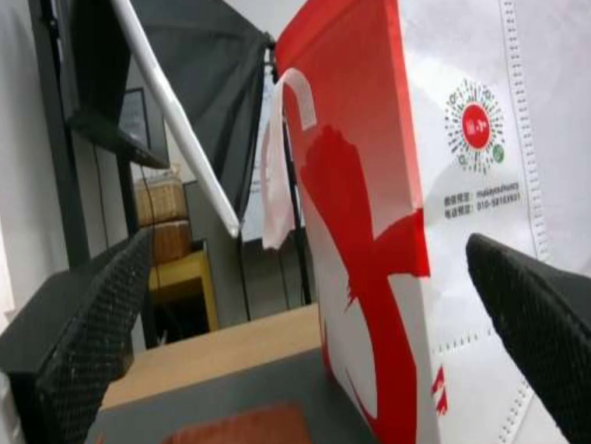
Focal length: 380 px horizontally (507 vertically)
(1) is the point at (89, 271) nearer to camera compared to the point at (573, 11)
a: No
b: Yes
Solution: b
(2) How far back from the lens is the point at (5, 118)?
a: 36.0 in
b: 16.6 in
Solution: a
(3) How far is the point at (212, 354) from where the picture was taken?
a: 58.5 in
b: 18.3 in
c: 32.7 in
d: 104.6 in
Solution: c
